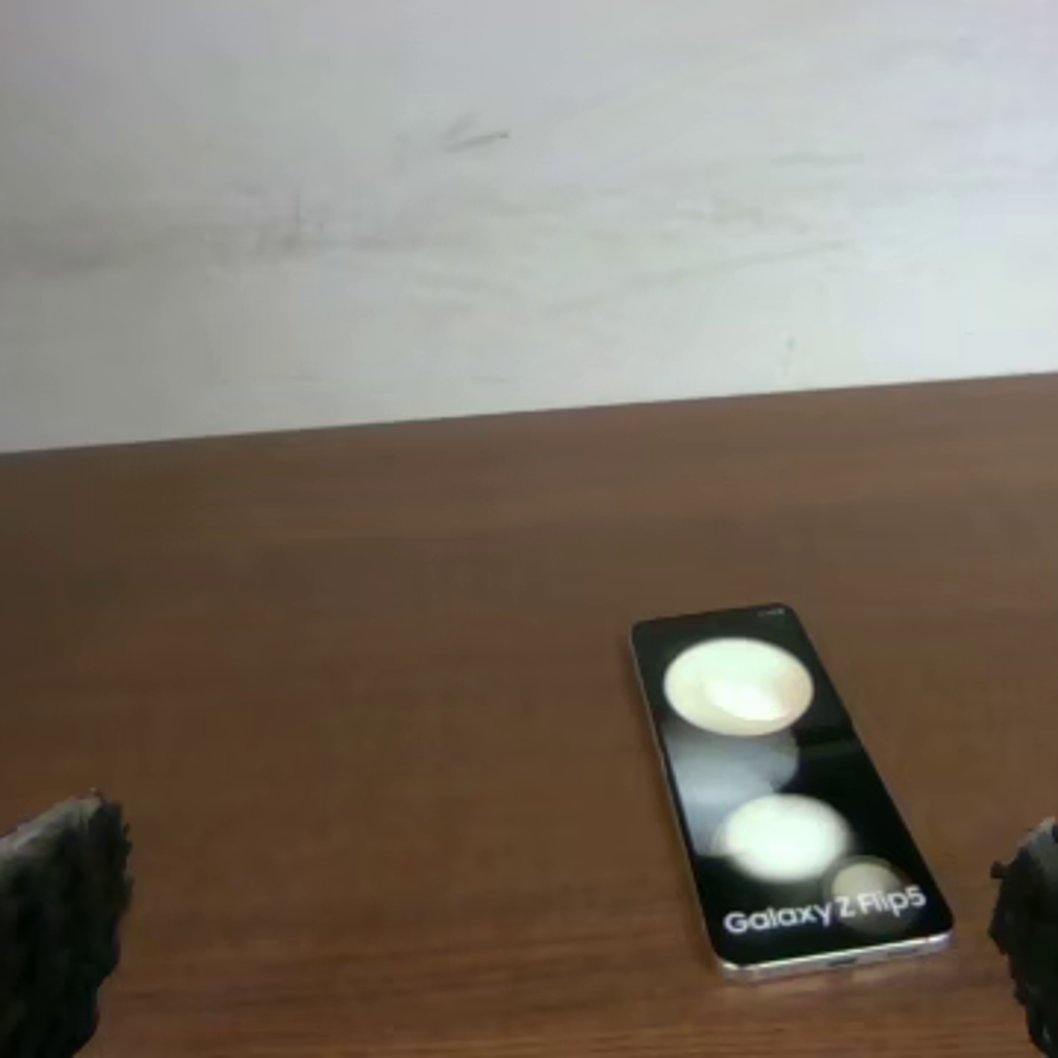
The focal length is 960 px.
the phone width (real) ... 71 mm
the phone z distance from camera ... 282 mm
